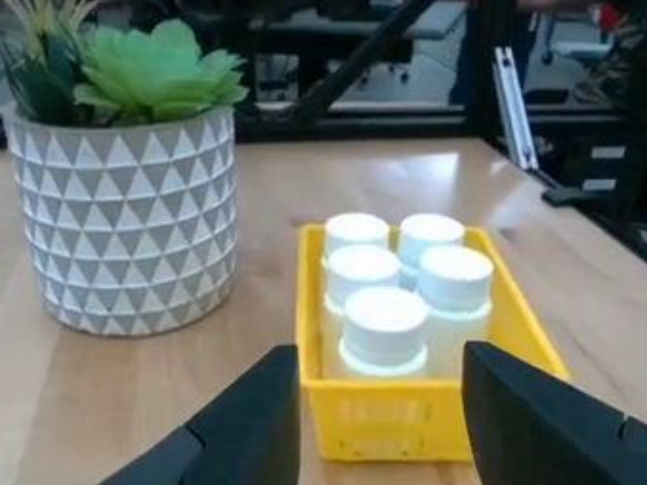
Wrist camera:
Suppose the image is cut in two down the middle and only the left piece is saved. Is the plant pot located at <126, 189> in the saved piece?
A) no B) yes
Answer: B) yes
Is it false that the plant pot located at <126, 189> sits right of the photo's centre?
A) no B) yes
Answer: B) yes
